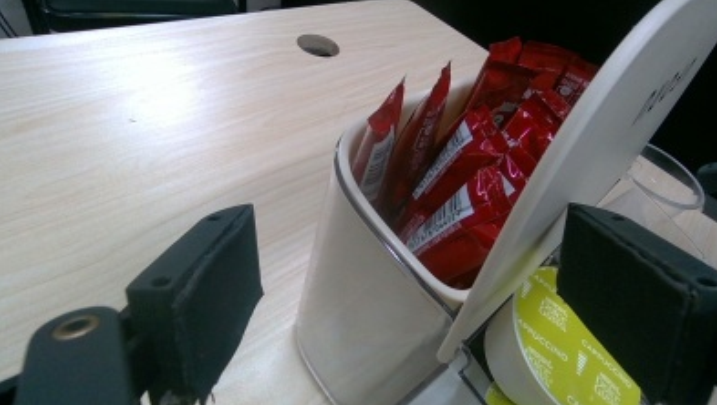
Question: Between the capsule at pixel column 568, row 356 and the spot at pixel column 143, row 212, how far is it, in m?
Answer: About 0.247 meters

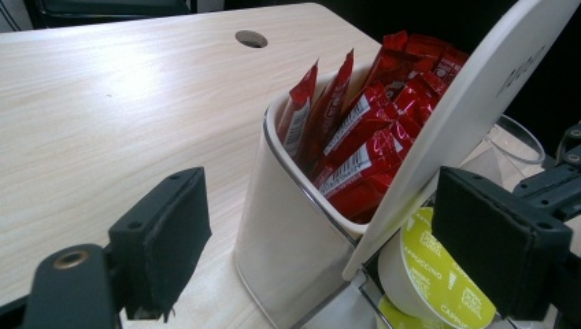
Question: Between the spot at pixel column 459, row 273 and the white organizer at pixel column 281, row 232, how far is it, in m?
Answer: About 0.082 meters

